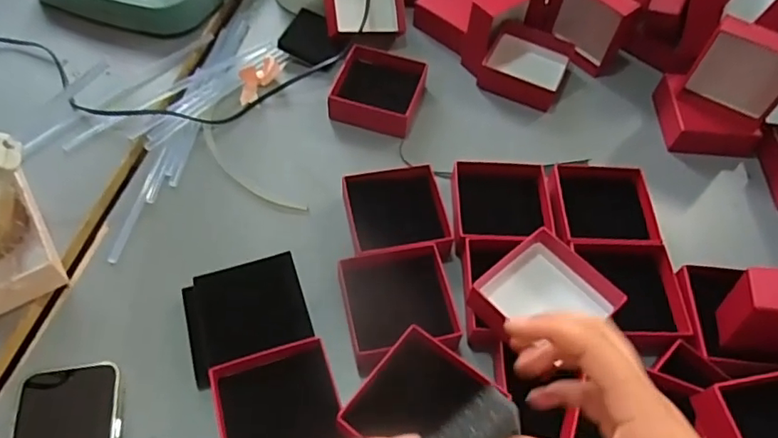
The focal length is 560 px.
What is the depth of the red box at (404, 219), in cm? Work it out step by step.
Edge pixels: (346, 212), (446, 213)
Real span ≈ 9.3 cm
Span in pixels = √((446 − 346)² + (213 − 212)²) = 100 px
Distance from the camera = focal length × real span / span in pixels = 560 × 9.3 / 100 = 52.1 cm
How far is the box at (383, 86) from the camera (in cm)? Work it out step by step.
Edge pixels: (335, 79), (420, 103)
Real span ≈ 9.7 cm
Span in pixels = √((420 − 335)² + (103 − 79)²) = 88 px
Distance from the camera = focal length × real span / span in pixels = 560 × 9.7 / 88 = 61.7 cm
